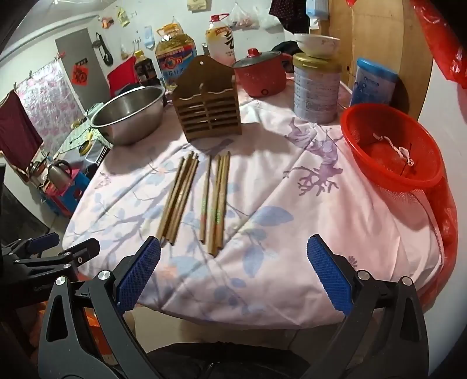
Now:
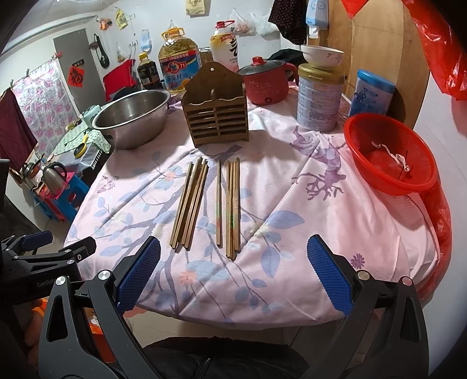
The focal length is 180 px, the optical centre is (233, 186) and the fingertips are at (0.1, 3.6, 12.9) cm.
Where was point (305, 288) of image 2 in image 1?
[288, 291]
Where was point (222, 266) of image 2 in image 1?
[203, 263]
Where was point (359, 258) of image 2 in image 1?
[351, 261]
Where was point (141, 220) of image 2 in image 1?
[132, 215]
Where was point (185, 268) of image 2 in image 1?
[168, 263]
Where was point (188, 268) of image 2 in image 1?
[171, 264]
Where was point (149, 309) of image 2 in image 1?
[137, 303]
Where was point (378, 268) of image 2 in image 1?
[374, 273]
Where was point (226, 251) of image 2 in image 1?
[209, 248]
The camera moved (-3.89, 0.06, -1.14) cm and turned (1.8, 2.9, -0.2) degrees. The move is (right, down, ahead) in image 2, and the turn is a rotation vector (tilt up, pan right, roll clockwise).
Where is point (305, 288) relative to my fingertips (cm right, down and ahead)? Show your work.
Match in image 1: (288, 291)
Lens distortion: too large to triangulate
Depth ≈ 20.5 cm
Right of the camera ≈ 9.8 cm
Down from the camera ≈ 14.0 cm
From the fingertips = (right, down, depth) - fingertips = (9.8, 14.0, 20.5) - (0.1, 3.6, 12.9) = (9.7, 10.4, 7.6) cm
Would closing now pinch that exact spot? no
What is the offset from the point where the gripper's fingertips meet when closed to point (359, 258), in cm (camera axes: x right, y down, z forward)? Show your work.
Match in image 1: (351, 261)
Lens distortion: too large to triangulate
Depth ≈ 21.1 cm
Right of the camera ≈ 19.3 cm
Down from the camera ≈ 11.0 cm
From the fingertips = (right, down, depth) - fingertips = (19.3, 11.0, 21.1) - (0.1, 3.6, 12.9) = (19.2, 7.4, 8.2) cm
Would closing now pinch that exact spot? no
